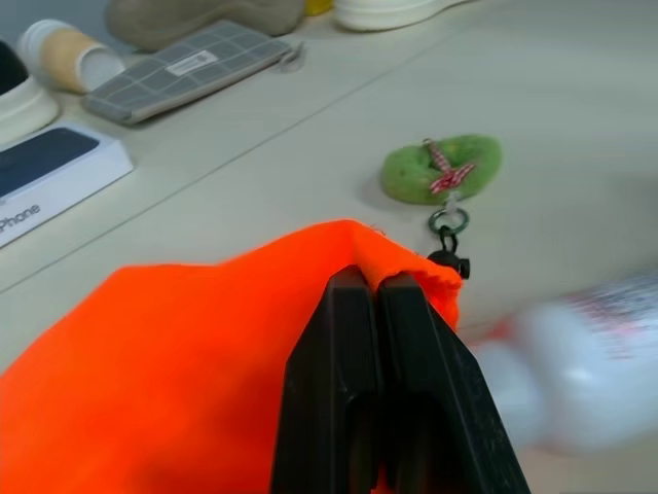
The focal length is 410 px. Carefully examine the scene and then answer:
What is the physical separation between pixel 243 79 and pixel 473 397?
1.472ft

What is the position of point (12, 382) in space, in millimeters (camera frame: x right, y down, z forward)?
(-142, 60, 179)

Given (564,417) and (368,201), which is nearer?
(564,417)

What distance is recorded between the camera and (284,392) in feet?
0.210

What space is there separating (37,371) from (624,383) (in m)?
0.224

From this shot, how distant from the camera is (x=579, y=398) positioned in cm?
10.7

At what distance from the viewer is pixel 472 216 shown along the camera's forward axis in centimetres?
23.0

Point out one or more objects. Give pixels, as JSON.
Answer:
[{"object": "orange pouch", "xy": [185, 350]}]

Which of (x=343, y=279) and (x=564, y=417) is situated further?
(x=564, y=417)

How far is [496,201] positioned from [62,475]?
0.242 meters

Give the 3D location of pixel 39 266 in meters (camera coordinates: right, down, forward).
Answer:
(-0.182, 0.011, 0.252)

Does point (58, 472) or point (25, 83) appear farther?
point (25, 83)

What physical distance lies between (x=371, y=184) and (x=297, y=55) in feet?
0.924

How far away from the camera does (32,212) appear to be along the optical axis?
281mm

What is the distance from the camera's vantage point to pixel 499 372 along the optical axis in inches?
4.48

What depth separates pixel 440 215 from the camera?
9.18 inches

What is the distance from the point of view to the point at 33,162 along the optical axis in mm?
305

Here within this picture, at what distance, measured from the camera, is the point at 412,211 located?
0.240 meters
